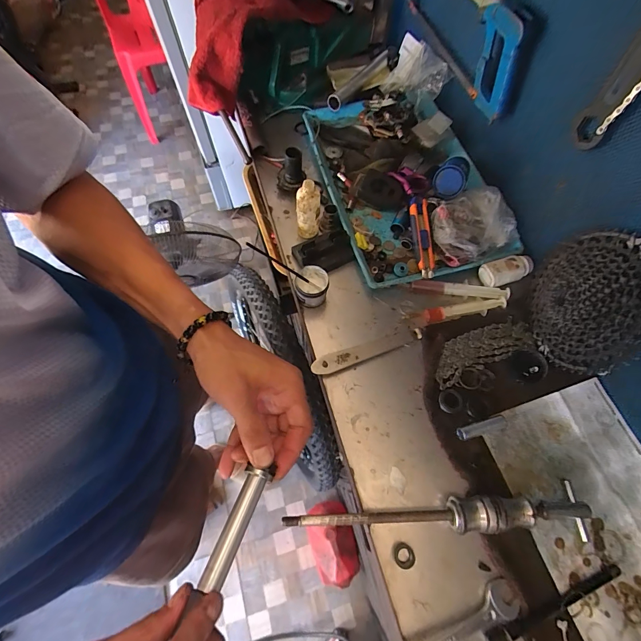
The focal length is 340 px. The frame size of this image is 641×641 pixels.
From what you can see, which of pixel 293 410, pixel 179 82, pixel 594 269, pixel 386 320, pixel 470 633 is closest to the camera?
pixel 293 410

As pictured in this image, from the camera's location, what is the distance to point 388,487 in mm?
468

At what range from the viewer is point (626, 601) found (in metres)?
0.421

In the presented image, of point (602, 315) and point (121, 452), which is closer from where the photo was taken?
point (121, 452)

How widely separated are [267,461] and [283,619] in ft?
3.893

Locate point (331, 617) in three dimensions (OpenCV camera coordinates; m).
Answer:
(0.034, 0.965, 1.100)

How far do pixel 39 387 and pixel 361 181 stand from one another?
0.589 metres

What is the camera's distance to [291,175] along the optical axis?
25.74 inches

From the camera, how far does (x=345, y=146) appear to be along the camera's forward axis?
2.376 ft

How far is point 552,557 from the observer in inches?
17.16

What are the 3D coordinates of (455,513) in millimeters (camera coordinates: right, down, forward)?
(169, 241, 423)

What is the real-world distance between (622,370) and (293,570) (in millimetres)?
1174

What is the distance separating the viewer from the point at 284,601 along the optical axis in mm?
1119

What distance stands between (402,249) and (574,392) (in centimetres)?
35.5

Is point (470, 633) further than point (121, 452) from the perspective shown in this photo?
Yes

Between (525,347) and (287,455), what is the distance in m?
0.442

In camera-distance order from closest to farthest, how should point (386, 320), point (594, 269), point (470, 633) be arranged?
point (470, 633), point (594, 269), point (386, 320)

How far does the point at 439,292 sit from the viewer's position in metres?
0.584

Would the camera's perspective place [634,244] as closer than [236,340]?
No

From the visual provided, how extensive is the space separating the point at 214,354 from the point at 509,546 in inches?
17.88

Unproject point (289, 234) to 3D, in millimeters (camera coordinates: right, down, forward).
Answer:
(-60, -165, 649)

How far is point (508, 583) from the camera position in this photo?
0.423 meters

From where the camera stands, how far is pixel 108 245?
1.053ft
